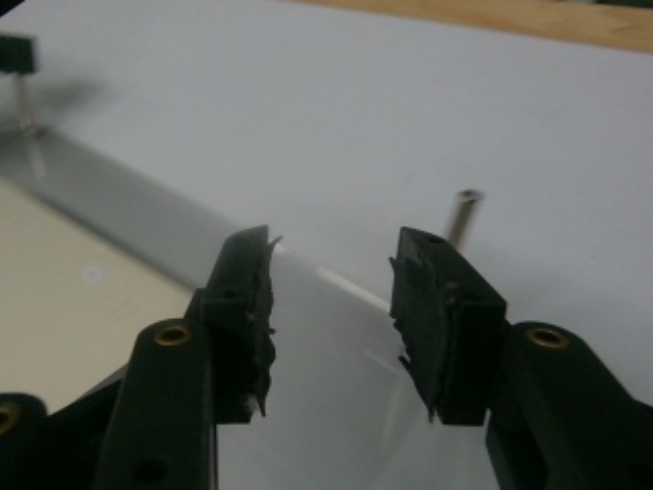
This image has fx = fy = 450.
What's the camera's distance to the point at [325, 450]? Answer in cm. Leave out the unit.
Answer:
16.1
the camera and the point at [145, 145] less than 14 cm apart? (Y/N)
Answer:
N.
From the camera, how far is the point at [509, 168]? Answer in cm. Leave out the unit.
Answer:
22.1
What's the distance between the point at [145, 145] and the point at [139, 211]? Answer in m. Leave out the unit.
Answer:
0.058
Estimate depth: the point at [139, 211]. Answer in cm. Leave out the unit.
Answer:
24.7
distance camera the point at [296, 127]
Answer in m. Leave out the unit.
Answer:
0.265
